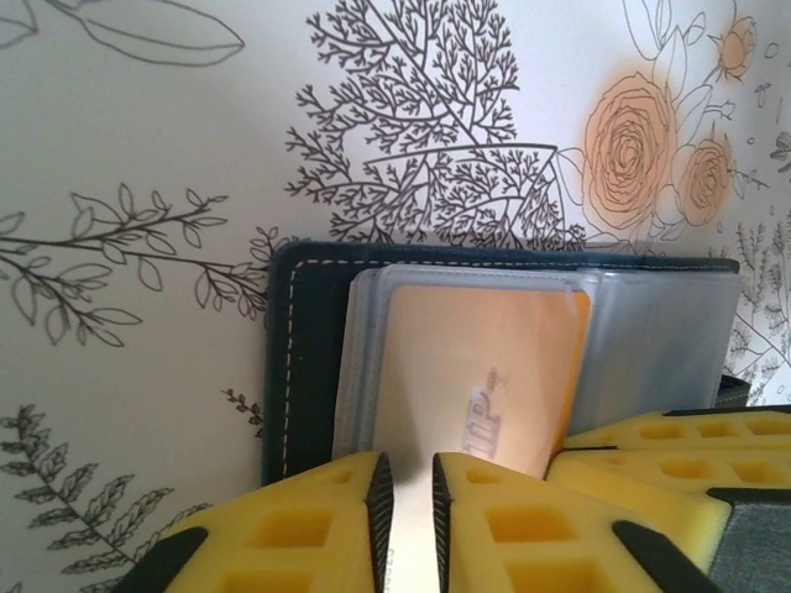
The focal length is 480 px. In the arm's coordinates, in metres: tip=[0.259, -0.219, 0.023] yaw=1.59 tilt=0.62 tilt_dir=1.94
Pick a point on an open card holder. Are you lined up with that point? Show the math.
Open card holder: at (303, 358)
Going straight down, the gripper lands at: (402, 467)
Error right in the picture ≈ -0.017 m
Error up in the picture ≈ 0.025 m
Picture right, in the arm's axes = (cos(yaw), sin(yaw)) = (cos(1.59), sin(1.59)) = (-0.019, 1.000)
Picture up, in the arm's axes = (-sin(yaw), cos(yaw)) = (-1.000, -0.019)
Move = error right × picture right + error up × picture up = -0.017 × (-0.019, 1.000) + 0.025 × (-1.000, -0.019) = (-0.025, -0.017) m
New position = tip + move = (0.259, -0.219) + (-0.025, -0.017) = (0.234, -0.236) m
Length of the move = √((-0.025)² + (-0.017)²) = 0.030 m
Lined up (within 0.02 m)? 0.030 ≥ 0.02, so no
